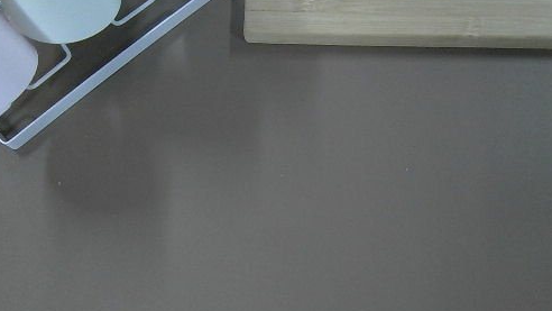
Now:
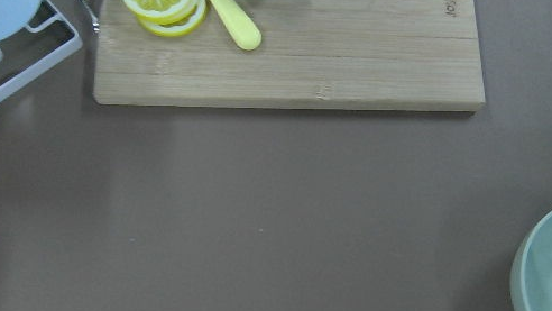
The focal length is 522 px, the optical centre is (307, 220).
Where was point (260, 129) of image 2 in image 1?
[404, 68]
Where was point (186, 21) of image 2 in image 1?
out of view
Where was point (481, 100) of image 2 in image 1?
out of view
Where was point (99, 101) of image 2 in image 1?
[248, 40]
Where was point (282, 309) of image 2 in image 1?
[426, 248]
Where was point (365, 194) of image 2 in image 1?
[512, 136]
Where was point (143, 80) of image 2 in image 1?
[291, 17]
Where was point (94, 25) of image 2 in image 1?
out of view
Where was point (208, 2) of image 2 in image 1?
out of view
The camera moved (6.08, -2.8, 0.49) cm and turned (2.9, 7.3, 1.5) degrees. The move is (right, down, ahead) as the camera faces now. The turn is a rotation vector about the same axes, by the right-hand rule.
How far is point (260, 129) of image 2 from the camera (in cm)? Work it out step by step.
Same point in image 1: (404, 68)
Lens distortion: small
Corrected for the turn = (404, 68) rotated by (-2.9, -7.3, -1.5) degrees = (332, 97)
Parallax in x = 332 - 260 = 72 px
Pixels from centre = 332 - 307 = 25 px
Depth = (focal length · move right - pixels from centre · move ahead) / parallax = (522 · 6.08 - 25 · 0.49) / 72 = (3173.76 - 12.25) / 72 = 3161.51 / 72 = 43.9 cm
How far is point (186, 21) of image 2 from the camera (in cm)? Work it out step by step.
Same point in image 1: out of view, so can't triangulate
Estimated depth ≈ 42.6 cm
